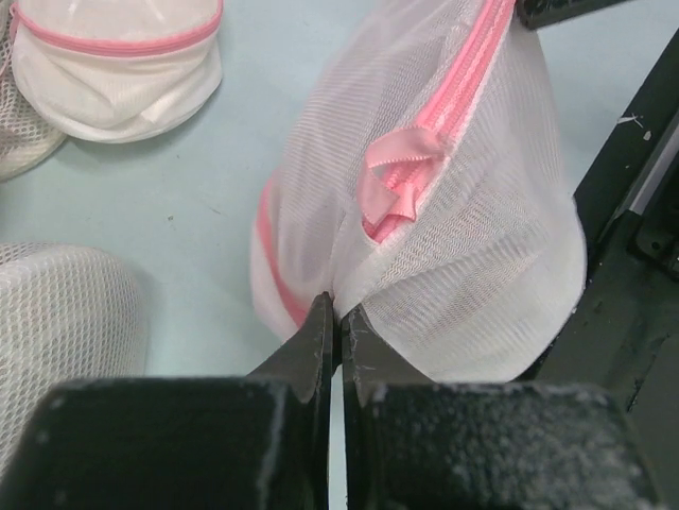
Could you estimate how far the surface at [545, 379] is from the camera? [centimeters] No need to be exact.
From the viewpoint of this photo, the surface at [545, 379] is 28cm away.

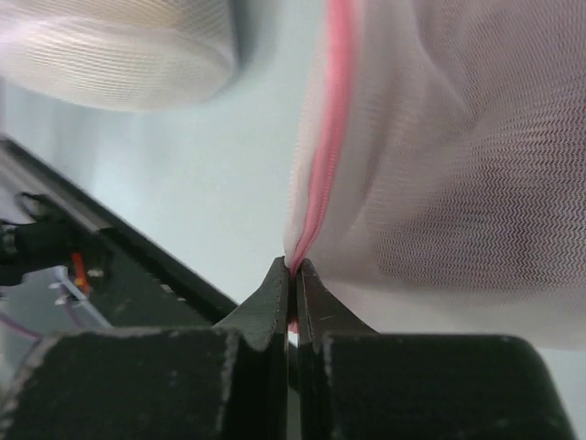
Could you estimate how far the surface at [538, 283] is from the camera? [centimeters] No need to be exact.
From the viewpoint of this photo, the surface at [538, 283] is 18cm away.

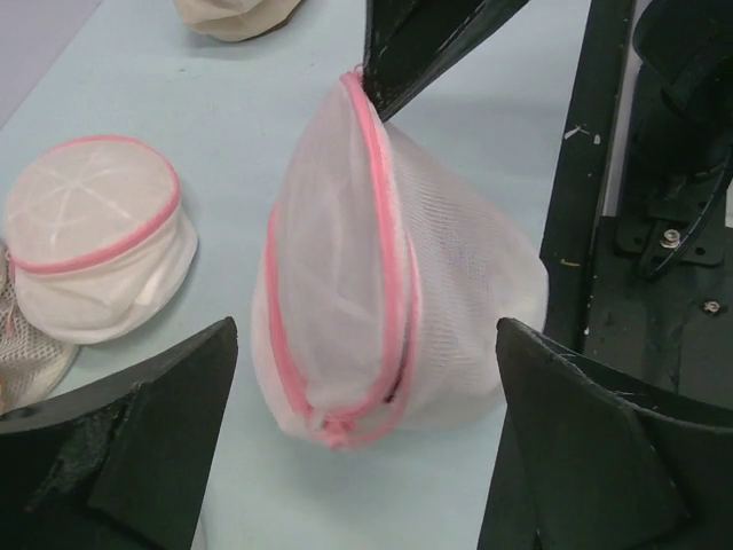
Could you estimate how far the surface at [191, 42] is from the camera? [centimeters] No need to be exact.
From the viewpoint of this photo, the surface at [191, 42] is 58cm away.

